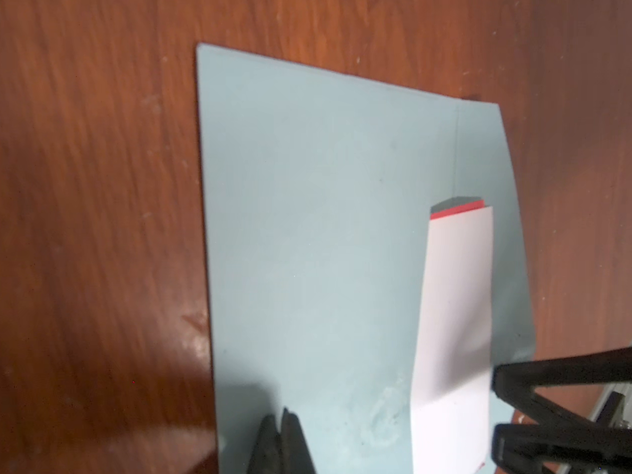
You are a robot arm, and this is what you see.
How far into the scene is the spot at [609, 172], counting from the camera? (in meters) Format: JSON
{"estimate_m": 0.309}
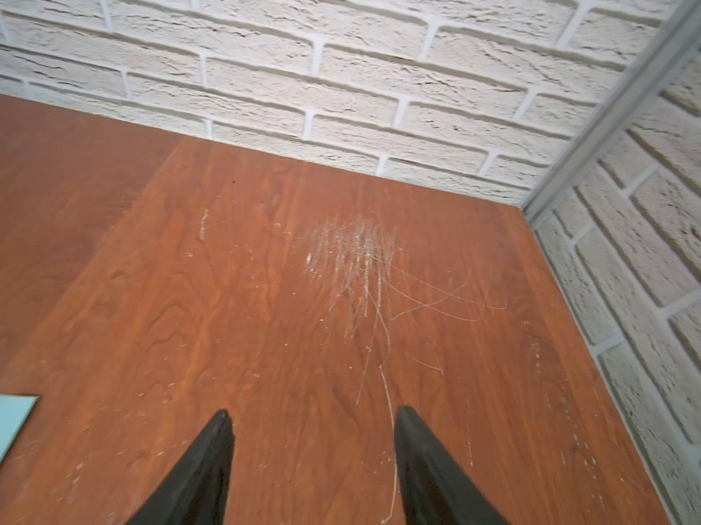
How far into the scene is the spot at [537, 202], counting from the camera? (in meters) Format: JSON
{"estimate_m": 0.557}
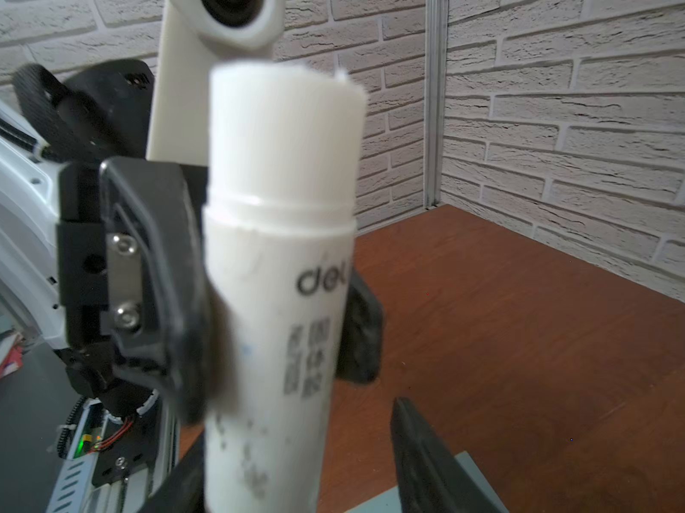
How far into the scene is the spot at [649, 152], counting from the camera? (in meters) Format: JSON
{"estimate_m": 0.463}
